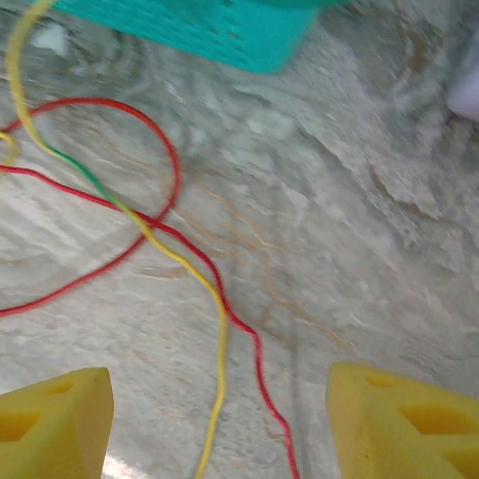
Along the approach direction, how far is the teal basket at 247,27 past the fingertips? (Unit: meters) For the fingertips to be even with the teal basket at 247,27, the arm must advance 0.103 meters.
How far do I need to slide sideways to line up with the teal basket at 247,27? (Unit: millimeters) The lateral move that lines the hand up with the teal basket at 247,27 is 12 millimeters to the right.
